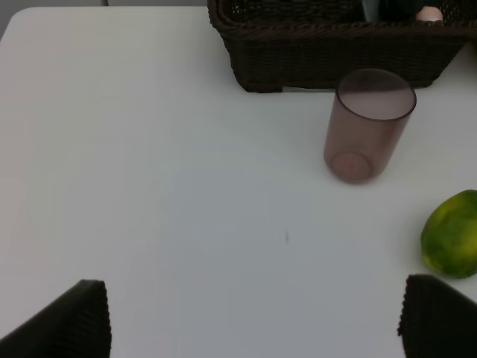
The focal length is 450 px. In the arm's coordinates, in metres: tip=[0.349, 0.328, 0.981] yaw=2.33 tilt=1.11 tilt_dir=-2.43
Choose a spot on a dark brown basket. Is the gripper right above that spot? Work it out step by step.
Dark brown basket: at (313, 52)
Going straight down, the gripper lands: below the picture
Offset right in the picture ≈ 0.086 m
Offset up in the picture ≈ 0.344 m
Picture right, in the arm's axes = (cos(yaw), sin(yaw)) = (cos(2.33), sin(2.33)) = (-0.688, 0.725)
Picture up, in the arm's axes = (-sin(yaw), cos(yaw)) = (-0.725, -0.688)
Move = offset right × picture right + offset up × picture up = 0.086 × (-0.688, 0.725) + 0.344 × (-0.725, -0.688) = (-0.309, -0.174) m
Goal = tip + move = (0.349, 0.328) + (-0.309, -0.174) = (0.040, 0.154) m
Length of the move = √((-0.309)² + (-0.174)²) = 0.355 m
Lined up (within 0.02 m)? 0.355 ≥ 0.02, so no
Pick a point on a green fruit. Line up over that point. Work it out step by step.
Green fruit: at (452, 233)
Going straight down, the gripper lands: below the picture
Offset right in the picture ≈ 0.173 m
Offset up in the picture ≈ 0.135 m
Picture right, in the arm's axes = (cos(yaw), sin(yaw)) = (cos(2.33), sin(2.33)) = (-0.688, 0.725)
Picture up, in the arm's axes = (-sin(yaw), cos(yaw)) = (-0.725, -0.688)
Move = offset right × picture right + offset up × picture up = 0.173 × (-0.688, 0.725) + 0.135 × (-0.725, -0.688) = (-0.217, 0.033) m
Goal = tip + move = (0.349, 0.328) + (-0.217, 0.033) = (0.132, 0.361) m
Length of the move = √((-0.217)² + 0.033²) = 0.219 m
Lined up before the move (within 0.02 m)? 0.219 ≥ 0.02, so no
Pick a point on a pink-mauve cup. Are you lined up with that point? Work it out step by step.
Pink-mauve cup: at (367, 124)
Going straight down, the gripper lands: below the picture
Offset right in the picture ≈ 0.113 m
Offset up in the picture ≈ 0.218 m
Picture right, in the arm's axes = (cos(yaw), sin(yaw)) = (cos(2.33), sin(2.33)) = (-0.688, 0.725)
Picture up, in the arm's axes = (-sin(yaw), cos(yaw)) = (-0.725, -0.688)
Move = offset right × picture right + offset up × picture up = 0.113 × (-0.688, 0.725) + 0.218 × (-0.725, -0.688) = (-0.236, -0.068) m
Goal = tip + move = (0.349, 0.328) + (-0.236, -0.068) = (0.113, 0.260) m
Length of the move = √((-0.236)² + (-0.068)²) = 0.246 m
Lined up (within 0.02 m)? 0.246 ≥ 0.02, so no
